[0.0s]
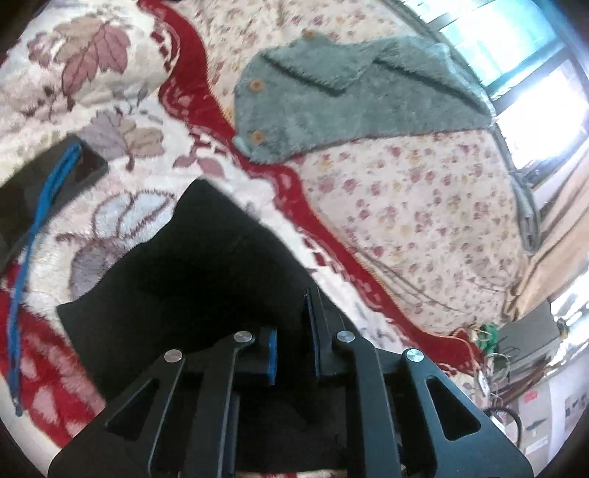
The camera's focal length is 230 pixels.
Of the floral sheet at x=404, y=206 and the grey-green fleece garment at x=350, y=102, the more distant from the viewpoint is the floral sheet.
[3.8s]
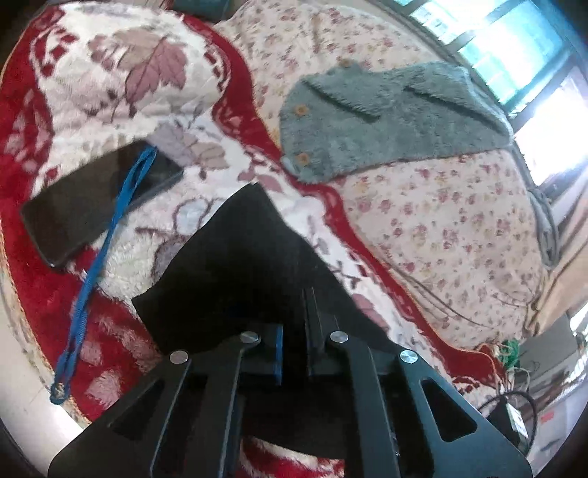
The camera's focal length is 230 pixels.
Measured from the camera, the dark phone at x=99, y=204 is 13cm away.
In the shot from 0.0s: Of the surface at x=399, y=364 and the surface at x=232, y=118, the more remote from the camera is the surface at x=232, y=118.
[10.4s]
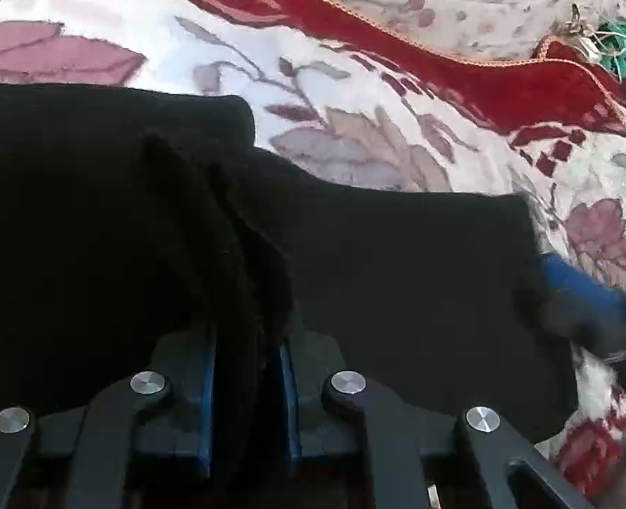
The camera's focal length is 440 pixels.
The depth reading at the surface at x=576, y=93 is 48cm.
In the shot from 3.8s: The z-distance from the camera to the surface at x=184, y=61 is 24cm.
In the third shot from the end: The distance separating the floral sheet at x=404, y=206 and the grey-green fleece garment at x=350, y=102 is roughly 26cm.
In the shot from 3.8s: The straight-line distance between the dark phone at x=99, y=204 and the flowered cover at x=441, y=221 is 64cm.
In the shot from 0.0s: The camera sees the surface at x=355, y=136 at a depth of 41cm.
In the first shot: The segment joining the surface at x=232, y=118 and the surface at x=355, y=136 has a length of 25cm.
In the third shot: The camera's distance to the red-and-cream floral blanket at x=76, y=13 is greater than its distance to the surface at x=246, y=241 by 8cm.
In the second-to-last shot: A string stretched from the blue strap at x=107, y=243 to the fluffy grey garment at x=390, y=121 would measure 55cm.
